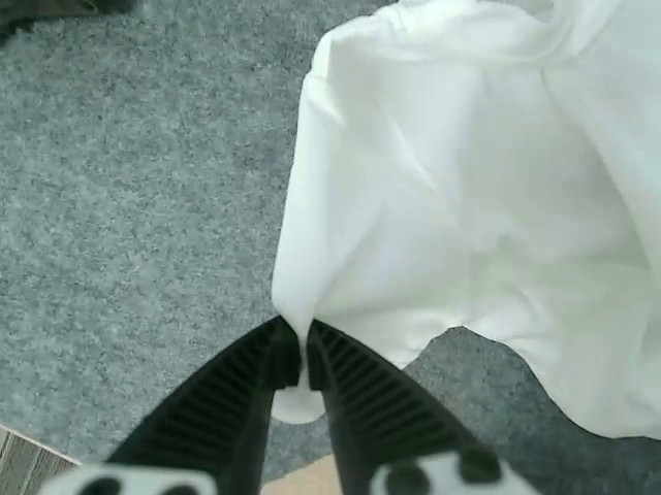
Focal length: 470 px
### how far away is the point at column 67, row 321 from the camera in this shot
[millimeters] Just the number.
259

### How much distance separates the camera from the point at column 39, row 315 (millimeters)? Just the number.
259

### What depth would a depth sensor at the camera report for the point at column 483, row 372 (millimeters)? Just the number.
242

### Find the distance between the point at column 474, row 390 and the camera. [millimeters] Just the number.
242

### How far is the point at column 67, row 321 away from the point at column 474, row 390 (millimeters)? Just the number.
223

### i need the depth for the point at column 432, row 360
[millimeters] Just the number.
243

